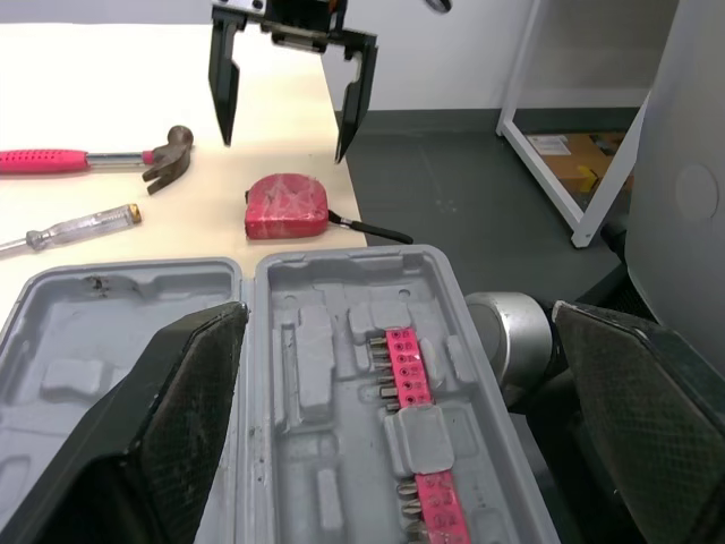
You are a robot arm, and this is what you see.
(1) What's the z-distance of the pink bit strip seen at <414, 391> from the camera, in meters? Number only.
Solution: 0.224
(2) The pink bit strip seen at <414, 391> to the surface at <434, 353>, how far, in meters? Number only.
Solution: 0.027
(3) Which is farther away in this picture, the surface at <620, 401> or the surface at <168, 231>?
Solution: surface at <168, 231>
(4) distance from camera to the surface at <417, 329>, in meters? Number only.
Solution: 0.257
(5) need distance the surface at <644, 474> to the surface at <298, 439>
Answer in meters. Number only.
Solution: 0.166
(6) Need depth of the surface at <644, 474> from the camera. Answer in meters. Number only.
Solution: 0.071
